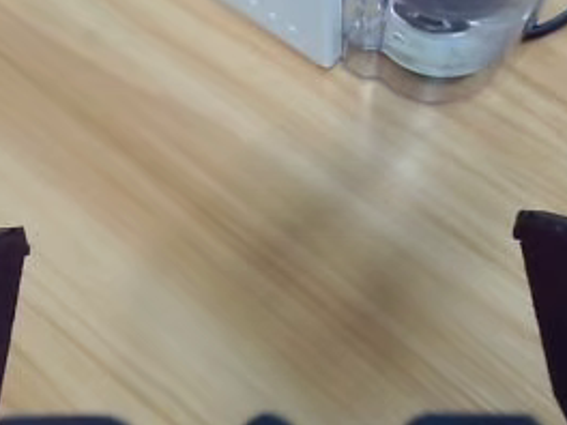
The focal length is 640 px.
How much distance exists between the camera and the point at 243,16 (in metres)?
0.34

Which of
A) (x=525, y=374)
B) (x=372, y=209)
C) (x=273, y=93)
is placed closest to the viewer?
(x=525, y=374)

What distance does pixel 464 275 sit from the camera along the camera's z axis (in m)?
0.29

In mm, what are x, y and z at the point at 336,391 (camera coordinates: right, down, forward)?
(23, 80, 278)

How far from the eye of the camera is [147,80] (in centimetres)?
33.4

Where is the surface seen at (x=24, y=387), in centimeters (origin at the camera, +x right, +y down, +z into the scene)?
(-12.1, 8.2, 28.9)

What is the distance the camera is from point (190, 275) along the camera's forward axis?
0.984 feet

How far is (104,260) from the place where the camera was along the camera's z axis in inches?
12.01

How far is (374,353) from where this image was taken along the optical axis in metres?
0.28

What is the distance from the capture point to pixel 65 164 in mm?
322

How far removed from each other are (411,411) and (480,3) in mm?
167

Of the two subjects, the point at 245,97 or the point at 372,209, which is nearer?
the point at 372,209

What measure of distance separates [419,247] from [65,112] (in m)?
0.19

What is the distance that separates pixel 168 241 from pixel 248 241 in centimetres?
3.9

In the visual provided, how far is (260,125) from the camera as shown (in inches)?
12.62

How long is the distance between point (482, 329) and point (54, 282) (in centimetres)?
20.1

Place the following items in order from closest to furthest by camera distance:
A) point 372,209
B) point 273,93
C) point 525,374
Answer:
point 525,374, point 372,209, point 273,93

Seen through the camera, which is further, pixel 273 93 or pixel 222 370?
pixel 273 93

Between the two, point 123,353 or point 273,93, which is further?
point 273,93

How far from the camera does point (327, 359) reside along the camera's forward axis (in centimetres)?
28.3

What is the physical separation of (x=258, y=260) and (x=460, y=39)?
12.9 centimetres

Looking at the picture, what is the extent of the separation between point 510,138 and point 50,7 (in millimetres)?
249

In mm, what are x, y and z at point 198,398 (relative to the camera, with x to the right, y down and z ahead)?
(-38, 84, 282)
